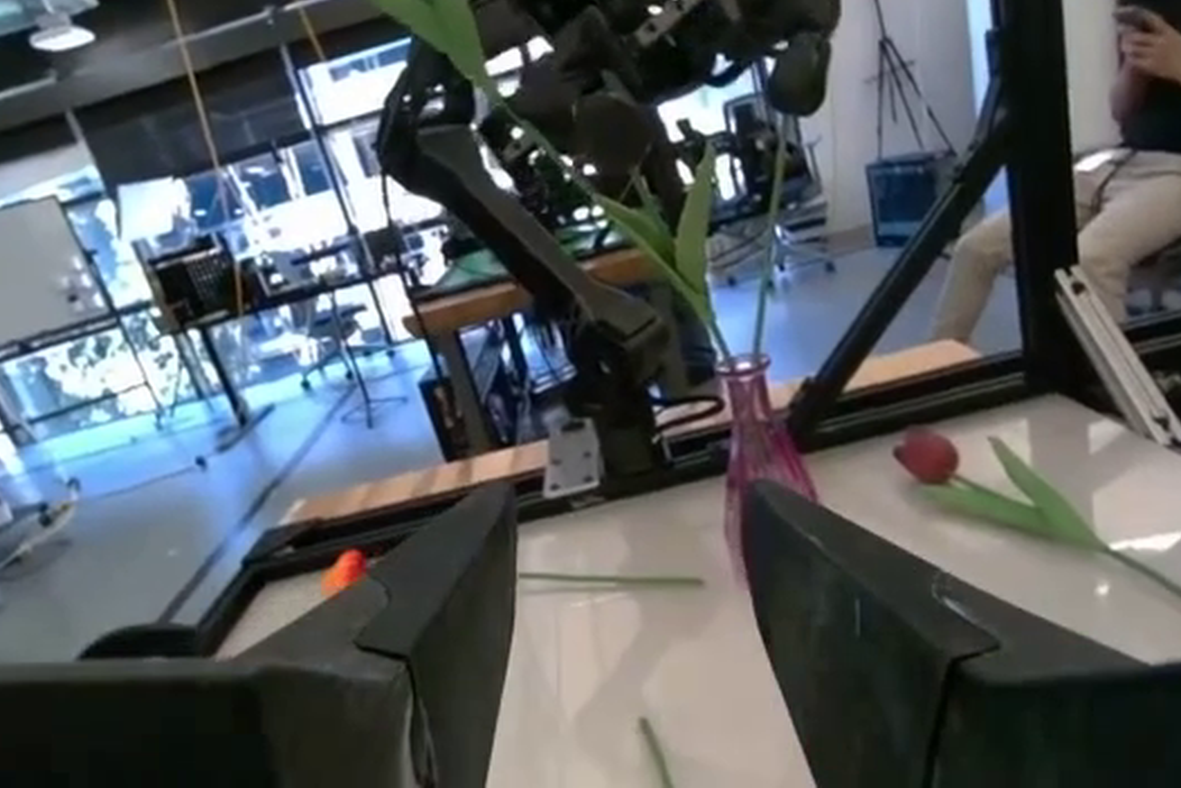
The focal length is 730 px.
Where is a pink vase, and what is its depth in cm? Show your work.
Pixel: (766, 459)
Edges: (729, 468), (803, 464)
Size in pixels = sqrt((803 - 729)^2 + (468 - 464)^2) = 74 px
Actual size: about 4.7 cm
Distance from the camera = focal length * actual size / size in pixels = 730 * 4.7 / 74 = 46.4 cm
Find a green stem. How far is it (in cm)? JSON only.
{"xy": [1130, 562], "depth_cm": 40.0}
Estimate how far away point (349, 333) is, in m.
4.58
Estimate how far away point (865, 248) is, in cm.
453.6
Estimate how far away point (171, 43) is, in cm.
411.3
